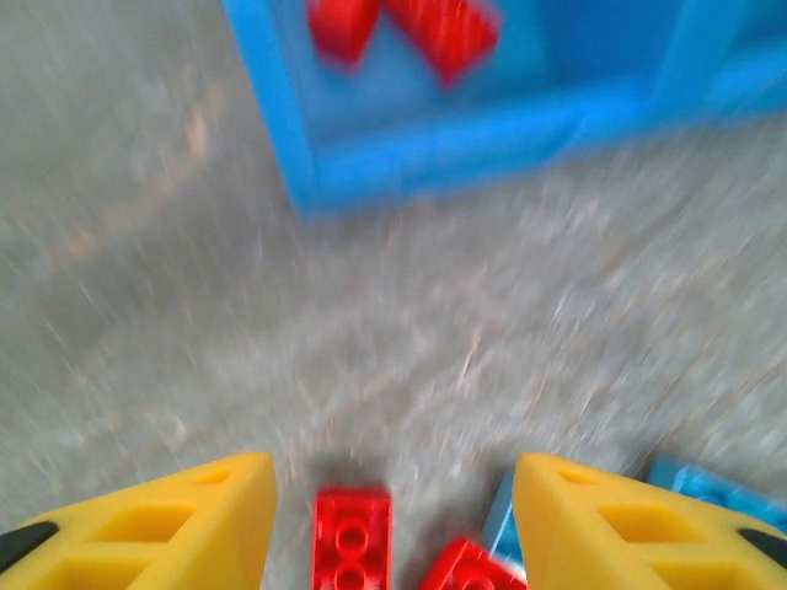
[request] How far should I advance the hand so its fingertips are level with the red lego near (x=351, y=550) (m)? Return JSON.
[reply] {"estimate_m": 0.062}
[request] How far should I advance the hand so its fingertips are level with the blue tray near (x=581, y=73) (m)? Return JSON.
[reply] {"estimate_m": 0.175}
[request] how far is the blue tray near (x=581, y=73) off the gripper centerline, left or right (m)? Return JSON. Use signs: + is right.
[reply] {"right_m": 0.085}
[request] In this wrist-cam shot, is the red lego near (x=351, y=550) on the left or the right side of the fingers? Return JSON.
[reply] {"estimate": "left"}
